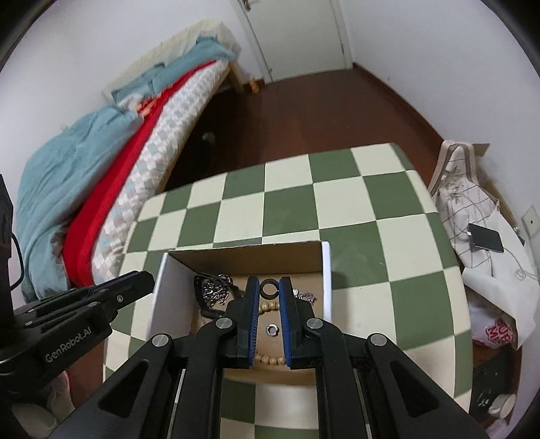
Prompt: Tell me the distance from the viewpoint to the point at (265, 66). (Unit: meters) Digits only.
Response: 1.559

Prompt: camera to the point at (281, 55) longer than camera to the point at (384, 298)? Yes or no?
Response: Yes

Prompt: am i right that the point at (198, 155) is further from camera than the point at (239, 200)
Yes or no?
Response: Yes

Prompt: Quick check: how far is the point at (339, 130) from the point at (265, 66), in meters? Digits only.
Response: 1.233

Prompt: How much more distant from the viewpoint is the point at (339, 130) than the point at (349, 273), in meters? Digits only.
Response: 0.805

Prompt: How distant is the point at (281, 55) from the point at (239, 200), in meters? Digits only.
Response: 1.968

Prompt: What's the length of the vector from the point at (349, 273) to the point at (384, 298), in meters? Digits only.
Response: 0.049

